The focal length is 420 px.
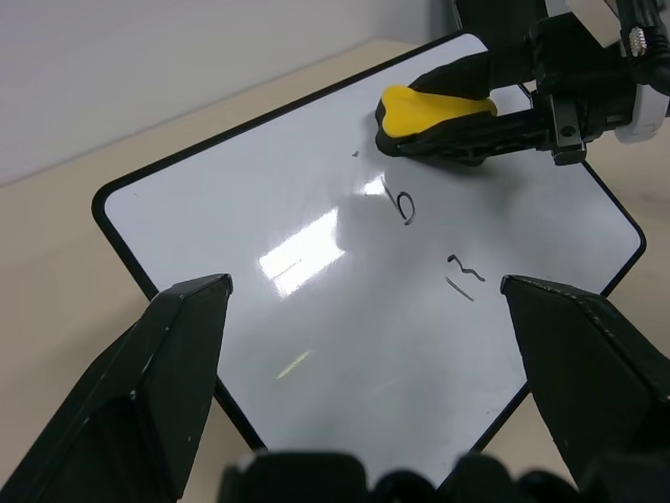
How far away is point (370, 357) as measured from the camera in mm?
188

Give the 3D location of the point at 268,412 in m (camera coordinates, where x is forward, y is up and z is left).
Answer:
(0.166, -0.064, 0.027)

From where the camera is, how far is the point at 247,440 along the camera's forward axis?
162mm

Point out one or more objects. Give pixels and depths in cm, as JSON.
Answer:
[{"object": "drawings", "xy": [403, 204], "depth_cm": 22.2}]

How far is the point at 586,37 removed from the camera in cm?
17.5

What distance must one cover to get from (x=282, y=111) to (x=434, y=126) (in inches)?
3.15

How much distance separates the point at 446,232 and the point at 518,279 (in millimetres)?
126

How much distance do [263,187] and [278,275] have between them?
0.143 ft

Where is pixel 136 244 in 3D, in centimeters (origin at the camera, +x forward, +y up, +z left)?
(16.9, 0.3, 8.2)

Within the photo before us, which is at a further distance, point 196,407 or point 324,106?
point 324,106

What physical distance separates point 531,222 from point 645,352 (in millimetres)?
200

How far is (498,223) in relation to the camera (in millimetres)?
240

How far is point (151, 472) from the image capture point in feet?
0.21

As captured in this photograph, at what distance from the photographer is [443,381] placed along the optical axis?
19.5cm

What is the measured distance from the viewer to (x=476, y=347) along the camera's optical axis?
0.21 meters

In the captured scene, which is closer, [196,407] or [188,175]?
[196,407]

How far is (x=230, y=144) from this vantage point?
0.647ft

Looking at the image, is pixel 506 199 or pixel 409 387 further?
pixel 506 199
